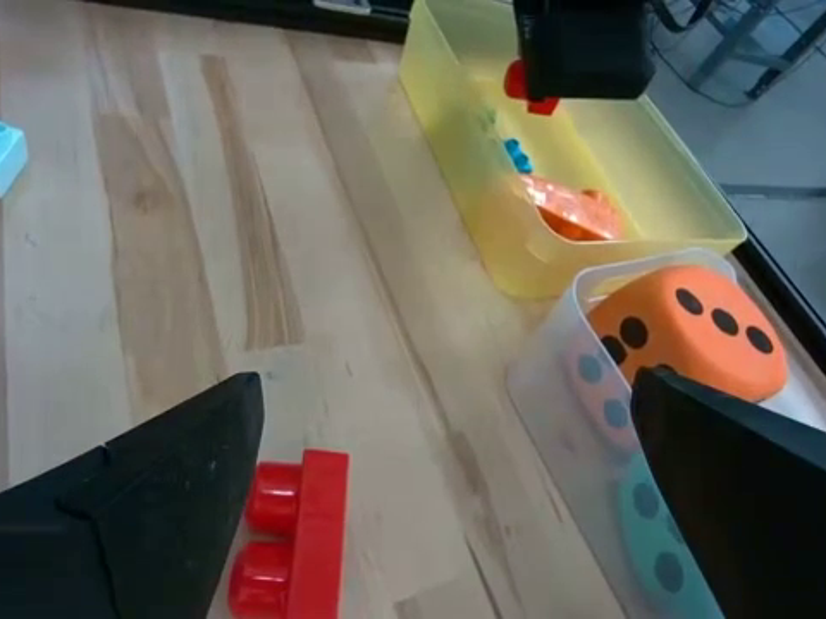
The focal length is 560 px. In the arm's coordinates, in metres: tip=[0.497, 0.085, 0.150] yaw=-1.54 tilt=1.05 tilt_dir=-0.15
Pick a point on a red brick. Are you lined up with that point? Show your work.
Red brick: at (293, 532)
Going straight down, the gripper lands at: (336, 558)
Offset right in the picture ~ -0.017 m
Offset up in the picture ~ 0.009 m
Picture right, in the arm's axes = (cos(yaw), sin(yaw)) = (cos(-1.54), sin(-1.54)) = (0.031, -1.000)
Picture up, in the arm's axes = (-sin(yaw), cos(yaw)) = (1.000, 0.031)
Move = offset right * picture right + offset up * picture up = -0.017 * (0.031, -1.000) + 0.009 * (1.000, 0.031) = (0.008, 0.017) m
Target = tip + move = (0.497, 0.085) + (0.008, 0.017) = (0.505, 0.102) m
Length of the move = sqrt(0.008**2 + 0.017**2) = 0.019 m
Lined up (within 0.02 m)? 0.019 < 0.02, so yes
